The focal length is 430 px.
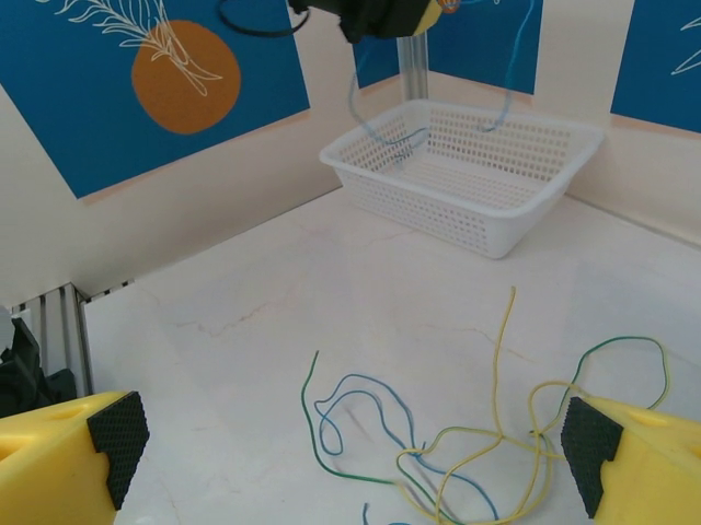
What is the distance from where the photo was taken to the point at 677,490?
0.064m

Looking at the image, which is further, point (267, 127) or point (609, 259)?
point (267, 127)

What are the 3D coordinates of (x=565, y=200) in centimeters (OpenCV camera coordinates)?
(33.0, -9.4, 64.9)

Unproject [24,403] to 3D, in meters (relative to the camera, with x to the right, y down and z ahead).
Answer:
(-0.301, 0.131, 0.396)

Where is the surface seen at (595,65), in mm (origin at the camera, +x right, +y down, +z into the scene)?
(325, -260, 560)

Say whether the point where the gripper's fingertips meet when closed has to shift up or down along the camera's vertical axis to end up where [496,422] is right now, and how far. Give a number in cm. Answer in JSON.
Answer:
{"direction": "down", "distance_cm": 11.7}

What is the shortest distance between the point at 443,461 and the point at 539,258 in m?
0.305

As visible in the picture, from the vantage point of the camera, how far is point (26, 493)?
0.063 meters

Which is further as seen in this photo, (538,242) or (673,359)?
(538,242)

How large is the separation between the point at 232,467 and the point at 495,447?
247mm

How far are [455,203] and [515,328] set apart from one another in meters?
0.159

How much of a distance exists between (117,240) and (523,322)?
2.064 ft

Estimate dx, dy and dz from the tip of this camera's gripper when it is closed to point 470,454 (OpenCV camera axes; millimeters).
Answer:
(108, 139, 290)

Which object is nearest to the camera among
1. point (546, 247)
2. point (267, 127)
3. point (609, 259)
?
point (609, 259)

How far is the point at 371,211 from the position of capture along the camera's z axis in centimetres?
70.4

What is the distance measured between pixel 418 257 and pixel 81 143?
51.1 cm

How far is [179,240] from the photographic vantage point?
0.764 m

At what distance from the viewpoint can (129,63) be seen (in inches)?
23.67

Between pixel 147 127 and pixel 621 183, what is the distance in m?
0.700

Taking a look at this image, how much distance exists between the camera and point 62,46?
0.555m

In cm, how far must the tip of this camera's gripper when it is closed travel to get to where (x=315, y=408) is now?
37.3

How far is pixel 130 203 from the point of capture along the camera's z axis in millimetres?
691

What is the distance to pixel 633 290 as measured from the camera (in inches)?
19.47

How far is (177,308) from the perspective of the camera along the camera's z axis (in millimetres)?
608

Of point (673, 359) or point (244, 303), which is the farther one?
point (244, 303)

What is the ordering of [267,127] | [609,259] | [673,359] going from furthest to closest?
[267,127] > [609,259] > [673,359]

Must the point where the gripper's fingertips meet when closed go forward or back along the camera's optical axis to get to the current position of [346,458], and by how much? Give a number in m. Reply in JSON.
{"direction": "forward", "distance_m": 0.306}
